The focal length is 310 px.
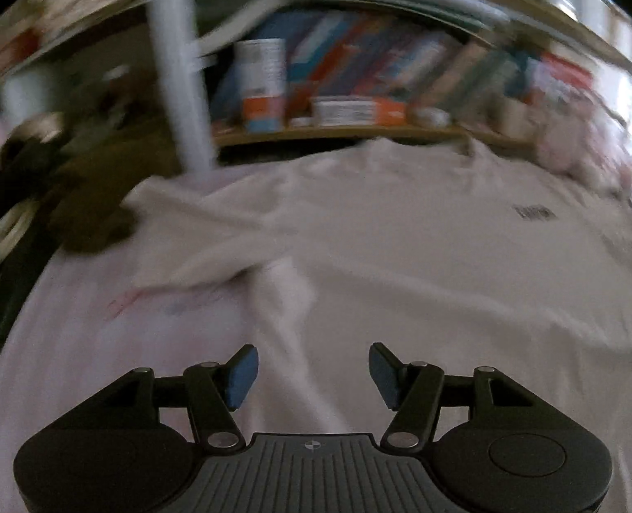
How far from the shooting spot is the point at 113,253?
293 millimetres

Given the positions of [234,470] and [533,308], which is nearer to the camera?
[234,470]

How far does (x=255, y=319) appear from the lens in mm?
221

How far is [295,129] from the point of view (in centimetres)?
40.1

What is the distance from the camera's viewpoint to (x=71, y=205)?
238 millimetres

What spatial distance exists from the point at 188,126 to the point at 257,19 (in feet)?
0.583

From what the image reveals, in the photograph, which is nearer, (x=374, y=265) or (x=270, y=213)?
(x=374, y=265)

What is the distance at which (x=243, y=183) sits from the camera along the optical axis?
0.394 meters

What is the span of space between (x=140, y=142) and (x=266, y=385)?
34.9cm

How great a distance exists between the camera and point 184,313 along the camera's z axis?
0.747 feet

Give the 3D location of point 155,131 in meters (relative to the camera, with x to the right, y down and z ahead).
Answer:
(-0.209, -0.168, 0.341)

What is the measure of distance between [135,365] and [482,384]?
21.9cm

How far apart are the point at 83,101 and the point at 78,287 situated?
0.406 meters

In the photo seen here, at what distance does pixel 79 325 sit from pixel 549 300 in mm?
429

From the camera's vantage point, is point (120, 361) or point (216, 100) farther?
point (216, 100)

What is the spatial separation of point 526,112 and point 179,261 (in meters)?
0.588

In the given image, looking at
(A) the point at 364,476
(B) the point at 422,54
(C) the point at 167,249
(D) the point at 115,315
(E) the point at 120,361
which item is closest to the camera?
(A) the point at 364,476

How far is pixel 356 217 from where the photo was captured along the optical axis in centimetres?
31.4

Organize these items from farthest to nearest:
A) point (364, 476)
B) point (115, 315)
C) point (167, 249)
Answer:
point (167, 249) > point (115, 315) > point (364, 476)

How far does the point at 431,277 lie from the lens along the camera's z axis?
0.245m

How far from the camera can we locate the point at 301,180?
0.378 m

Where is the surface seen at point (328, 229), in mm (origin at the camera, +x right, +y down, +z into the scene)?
(12, -26, 300)

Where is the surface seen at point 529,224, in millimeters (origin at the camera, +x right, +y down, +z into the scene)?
(257, -42, 305)
